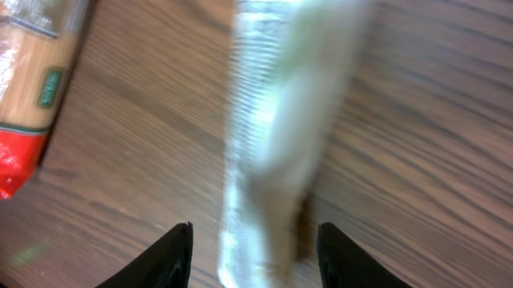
<question>What is the depth gap between the gripper fingertips and the long packet @ (42, 23), along the approach direction only?</question>
<answer>9.1 cm.</answer>
<question>sideways move needed to align with the long packet @ (42, 23)?</question>
<answer>12.3 cm left.</answer>
<question>How far is the long packet @ (42, 23) from the tool's pointing line, up or down, in the wrist camera image?</question>
<answer>7.2 cm up.</answer>
